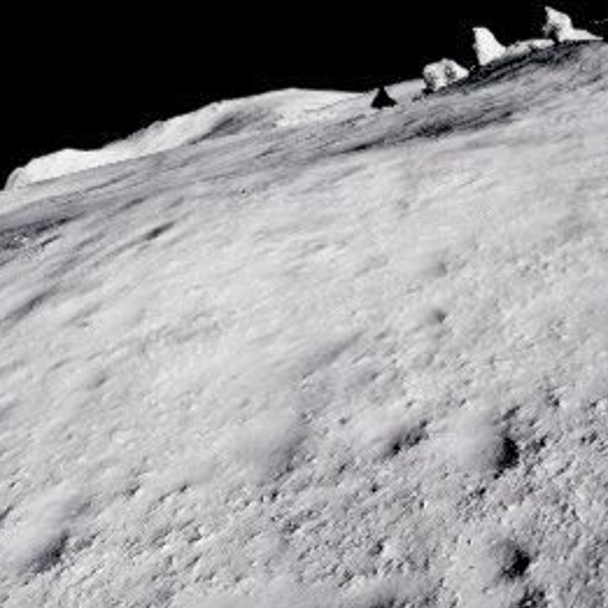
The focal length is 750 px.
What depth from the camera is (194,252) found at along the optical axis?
1219 centimetres

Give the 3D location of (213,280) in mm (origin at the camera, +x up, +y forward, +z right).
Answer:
(249, 11229, -1224)

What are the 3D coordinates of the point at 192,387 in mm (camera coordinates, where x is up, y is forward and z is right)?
(-1004, 8707, -1218)

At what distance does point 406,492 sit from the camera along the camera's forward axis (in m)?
6.19

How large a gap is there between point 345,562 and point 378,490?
886 millimetres

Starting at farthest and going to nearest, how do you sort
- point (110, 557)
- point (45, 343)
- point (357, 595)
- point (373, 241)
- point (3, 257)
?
point (3, 257) → point (373, 241) → point (45, 343) → point (110, 557) → point (357, 595)

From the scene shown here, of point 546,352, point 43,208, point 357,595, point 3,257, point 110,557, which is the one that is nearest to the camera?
point 357,595

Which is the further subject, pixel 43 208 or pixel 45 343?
pixel 43 208

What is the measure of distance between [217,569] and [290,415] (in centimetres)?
212

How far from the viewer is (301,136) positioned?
31571 mm

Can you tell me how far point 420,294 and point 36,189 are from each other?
87.8 feet

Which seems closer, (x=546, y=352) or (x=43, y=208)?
(x=546, y=352)

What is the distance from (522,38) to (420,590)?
7041 centimetres

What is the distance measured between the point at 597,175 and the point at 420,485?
8.22m

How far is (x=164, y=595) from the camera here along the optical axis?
5.90 metres

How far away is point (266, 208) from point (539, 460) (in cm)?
832

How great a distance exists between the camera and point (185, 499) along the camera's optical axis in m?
6.96

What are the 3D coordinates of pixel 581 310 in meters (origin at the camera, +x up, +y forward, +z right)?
(-0.09, 8.30, 3.20)

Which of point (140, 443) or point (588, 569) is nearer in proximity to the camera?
point (588, 569)

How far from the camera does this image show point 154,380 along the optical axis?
9.03 metres

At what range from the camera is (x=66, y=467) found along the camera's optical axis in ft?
26.0

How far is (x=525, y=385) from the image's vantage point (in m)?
7.21

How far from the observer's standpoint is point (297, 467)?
23.0 ft
